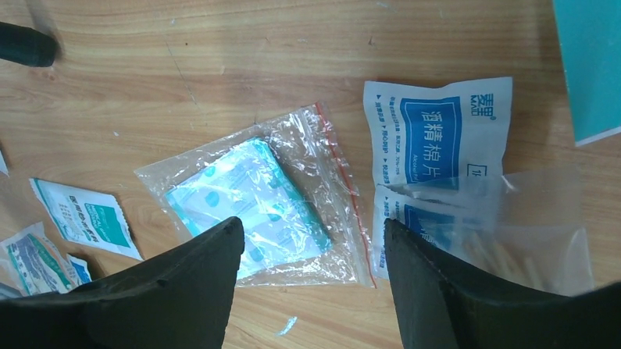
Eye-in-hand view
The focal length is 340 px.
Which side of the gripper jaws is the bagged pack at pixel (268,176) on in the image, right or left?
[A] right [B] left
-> B
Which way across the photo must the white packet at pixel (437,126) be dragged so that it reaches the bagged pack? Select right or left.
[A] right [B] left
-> B
